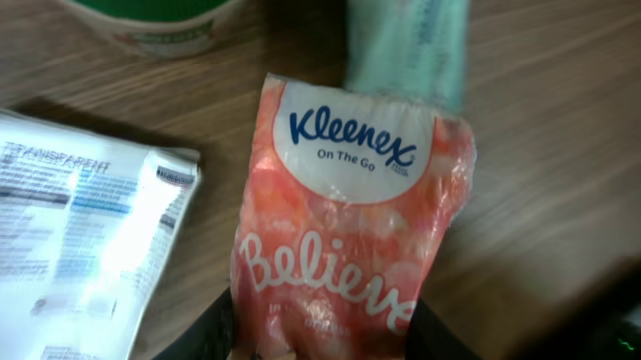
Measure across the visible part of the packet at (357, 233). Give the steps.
Real size ≈ 4.8 cm
Edge pixels: (240, 212), (436, 248)
Size in pixels = √((436 - 240)² + (248 - 212)²) = 199 px
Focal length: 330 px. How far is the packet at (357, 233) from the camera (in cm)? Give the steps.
Distance = focal length · real size / size in pixels = 330 · 4.8 / 199 = 8.0 cm
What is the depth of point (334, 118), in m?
0.077
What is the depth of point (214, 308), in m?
0.072
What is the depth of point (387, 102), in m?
0.077
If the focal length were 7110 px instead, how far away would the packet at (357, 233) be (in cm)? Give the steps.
Distance = focal length · real size / size in pixels = 7110 · 4.8 / 199 = 171.5 cm
